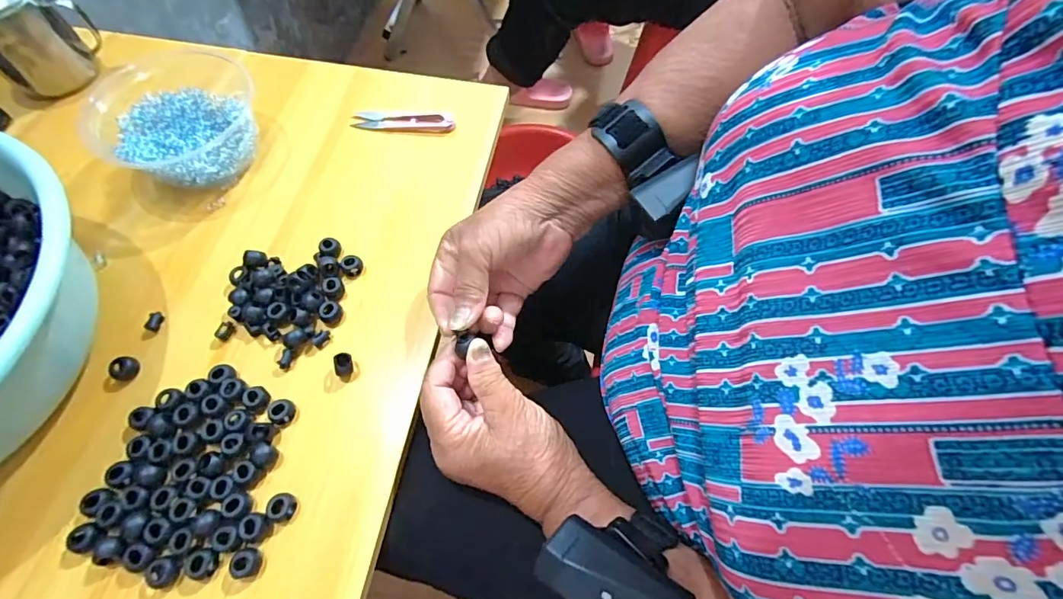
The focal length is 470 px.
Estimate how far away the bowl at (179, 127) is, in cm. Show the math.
Opposite edges: (80, 127), (257, 127)
Physical span ≈ 16.3 cm
Span in the image = 257 - 80 = 177 px
Depth = focal length × physical span / span in the image = 470 × 16.3 / 177 = 43.3 cm
